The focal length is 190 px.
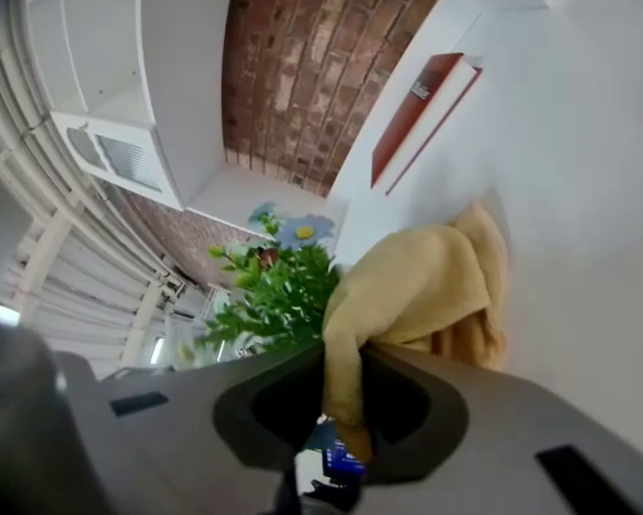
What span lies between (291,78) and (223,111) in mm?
287

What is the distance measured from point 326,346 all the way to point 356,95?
590 millimetres

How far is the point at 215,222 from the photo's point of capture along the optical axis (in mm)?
1210

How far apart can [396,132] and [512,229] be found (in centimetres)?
27.4

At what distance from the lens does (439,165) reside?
0.648 ft

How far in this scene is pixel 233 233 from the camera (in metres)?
1.29

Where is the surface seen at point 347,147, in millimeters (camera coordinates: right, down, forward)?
(82, -363, 568)

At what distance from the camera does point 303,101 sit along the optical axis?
0.46m

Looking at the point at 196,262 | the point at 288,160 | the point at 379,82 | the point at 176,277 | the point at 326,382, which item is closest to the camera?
the point at 326,382

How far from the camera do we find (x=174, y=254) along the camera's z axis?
2308 mm

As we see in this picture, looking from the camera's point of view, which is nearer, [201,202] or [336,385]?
[336,385]

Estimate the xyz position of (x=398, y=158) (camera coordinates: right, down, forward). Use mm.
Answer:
(122, -161, 267)

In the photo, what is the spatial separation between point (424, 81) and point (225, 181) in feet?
2.12

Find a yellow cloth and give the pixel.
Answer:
(422,290)

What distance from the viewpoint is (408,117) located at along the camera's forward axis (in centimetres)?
24.7

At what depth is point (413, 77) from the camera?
27.8cm

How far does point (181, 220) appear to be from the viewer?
1346mm

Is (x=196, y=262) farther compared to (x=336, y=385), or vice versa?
(x=196, y=262)
